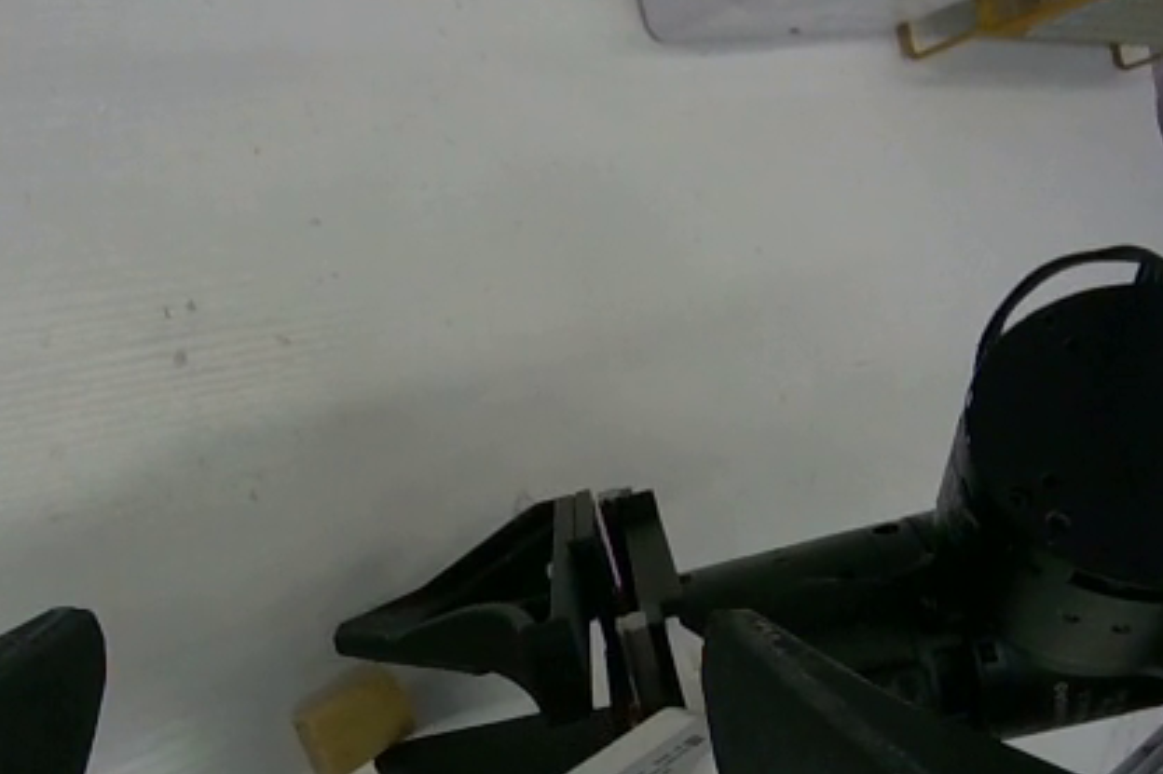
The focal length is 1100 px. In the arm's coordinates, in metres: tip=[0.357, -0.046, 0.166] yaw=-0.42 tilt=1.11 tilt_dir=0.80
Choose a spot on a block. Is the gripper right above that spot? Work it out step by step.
Block: pixel (353, 725)
Going straight down, the gripper lands at: (49, 638)
Gap right in the image ≈ 0.087 m
Gap up in the image ≈ -0.026 m
Image right, in the arm's axes = (cos(yaw), sin(yaw)) = (cos(-0.42), sin(-0.42)) = (0.913, -0.408)
Image up, in the arm's axes = (-sin(yaw), cos(yaw)) = (0.408, 0.913)
Move = gap right · image right + gap up · image up = 0.087 · (0.913, -0.408) + (-0.026) · (0.408, 0.913) = (0.069, -0.059) m
Goal = tip + move = (0.357, -0.046) + (0.069, -0.059) = (0.426, -0.105) m
Distance to move = √(0.069² + (-0.059)²) = 0.091 m
Lined up (within 0.02 m)? 0.091 ≥ 0.02, so no
